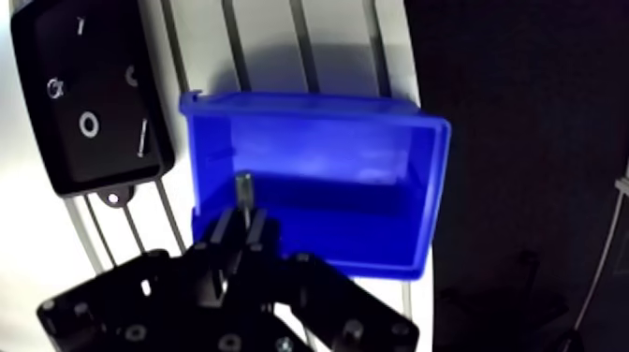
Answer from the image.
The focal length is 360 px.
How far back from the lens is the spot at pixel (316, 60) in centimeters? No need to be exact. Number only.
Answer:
24
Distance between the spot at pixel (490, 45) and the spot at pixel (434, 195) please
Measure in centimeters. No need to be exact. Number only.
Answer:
105
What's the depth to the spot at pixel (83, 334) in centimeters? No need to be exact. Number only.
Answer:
9
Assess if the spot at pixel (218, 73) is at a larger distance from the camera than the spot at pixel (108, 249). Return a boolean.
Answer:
false
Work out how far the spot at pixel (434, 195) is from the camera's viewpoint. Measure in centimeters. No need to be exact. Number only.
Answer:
20
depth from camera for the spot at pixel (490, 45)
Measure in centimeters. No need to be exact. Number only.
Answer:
99
